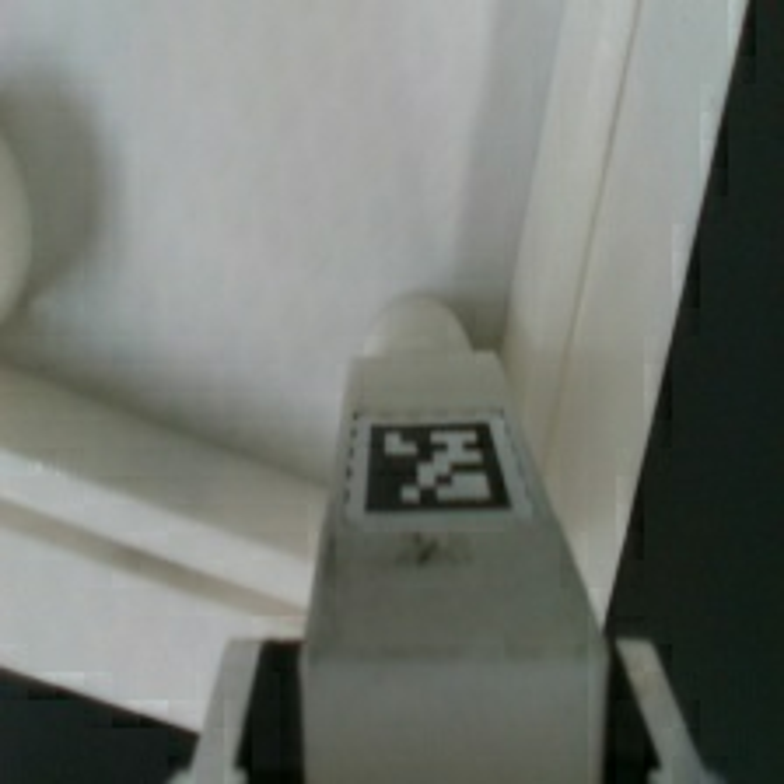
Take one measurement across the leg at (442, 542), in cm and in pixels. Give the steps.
True size ≈ 3.0 cm
Opposite edges: (323, 542), (565, 542)
Size in the image = 565 - 323 = 242 px
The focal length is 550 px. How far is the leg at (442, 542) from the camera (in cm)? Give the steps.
Depth = focal length · true size / size in the image = 550 · 3.0 / 242 = 6.8 cm
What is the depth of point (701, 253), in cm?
14.2
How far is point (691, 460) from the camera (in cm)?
15.2
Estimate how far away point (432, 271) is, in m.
0.136
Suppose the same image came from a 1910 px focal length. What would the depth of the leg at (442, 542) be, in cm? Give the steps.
Depth = focal length · true size / size in the image = 1910 · 3.0 / 242 = 23.7 cm
